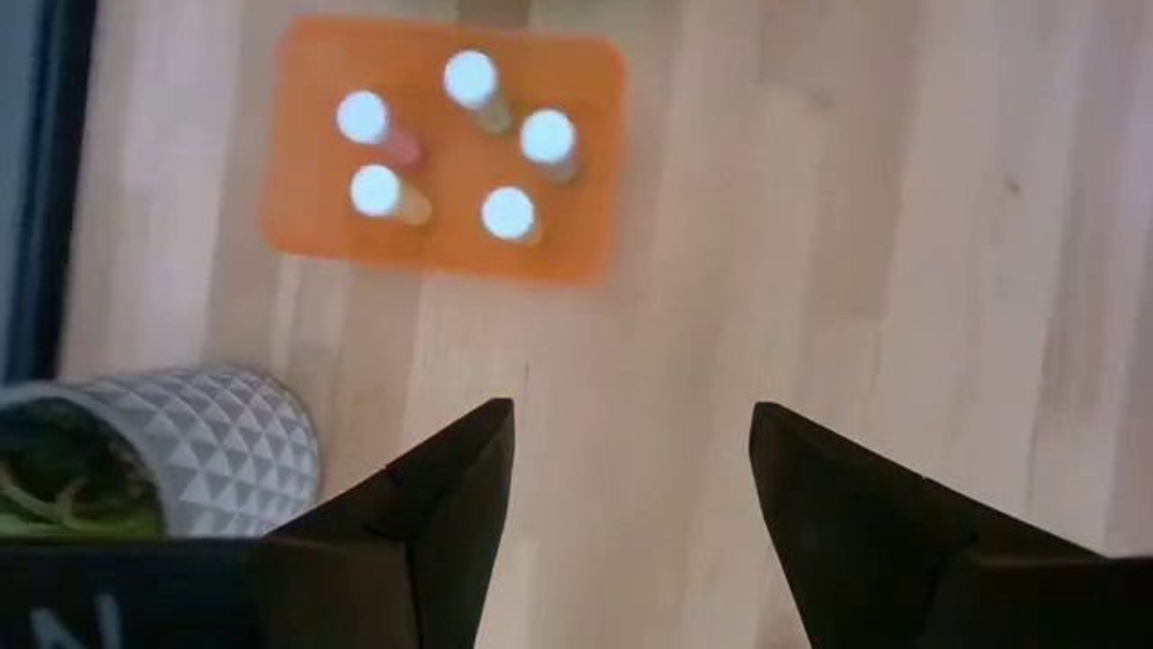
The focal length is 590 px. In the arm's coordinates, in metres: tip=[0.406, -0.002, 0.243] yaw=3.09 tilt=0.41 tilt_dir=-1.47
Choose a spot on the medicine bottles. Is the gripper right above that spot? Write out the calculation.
Medicine bottles: pixel (507, 213)
Spot straight below the gripper: (627, 382)
Offset right in the image ≈ -0.061 m
Offset up in the image ≈ 0.088 m
Image right, in the arm's axes = (cos(yaw), sin(yaw)) = (cos(3.09), sin(3.09)) = (-0.999, 0.052)
Image up, in the arm's axes = (-sin(yaw), cos(yaw)) = (-0.052, -0.999)
Move = offset right × image right + offset up × image up = -0.061 × (-0.999, 0.052) + 0.088 × (-0.052, -0.999) = (0.056, -0.091) m
Target = tip + move = (0.406, -0.002) + (0.056, -0.091) = (0.462, -0.093) m
Distance to move = √(0.056² + (-0.091)²) = 0.107 m
Lined up (within 0.02 m)? 0.107 ≥ 0.02, so no
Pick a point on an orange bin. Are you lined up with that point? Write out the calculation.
Orange bin: pixel (586, 228)
Spot straight below the gripper: (627, 382)
Offset right in the image ≈ -0.024 m
Offset up in the image ≈ 0.094 m
Image right, in the arm's axes = (cos(yaw), sin(yaw)) = (cos(3.09), sin(3.09)) = (-0.999, 0.052)
Image up, in the arm's axes = (-sin(yaw), cos(yaw)) = (-0.052, -0.999)
Move = offset right × image right + offset up × image up = -0.024 × (-0.999, 0.052) + 0.094 × (-0.052, -0.999) = (0.019, -0.095) m
Target = tip + move = (0.406, -0.002) + (0.019, -0.095) = (0.425, -0.097) m
Distance to move = √(0.019² + (-0.095)²) = 0.097 m
Lined up (within 0.02 m)? 0.097 ≥ 0.02, so no
